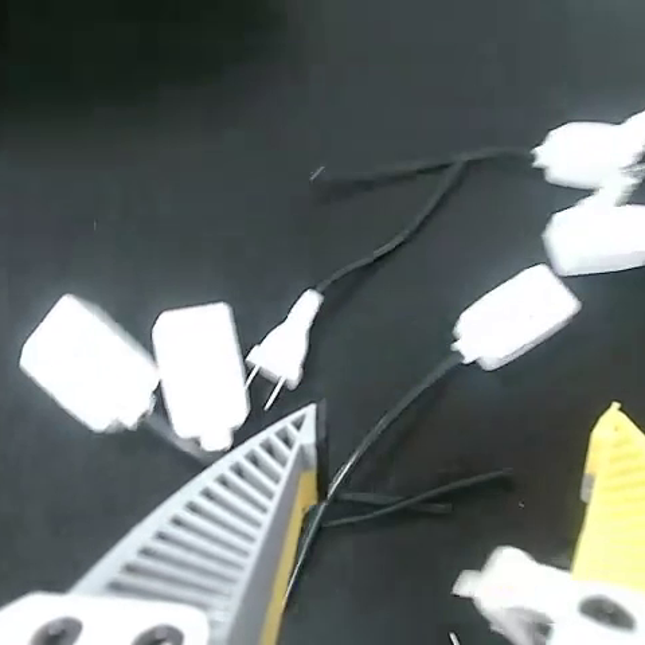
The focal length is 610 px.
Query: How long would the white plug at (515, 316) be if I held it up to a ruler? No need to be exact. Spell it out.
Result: Six centimetres
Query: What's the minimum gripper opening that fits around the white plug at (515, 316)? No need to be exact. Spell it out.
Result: Three centimetres
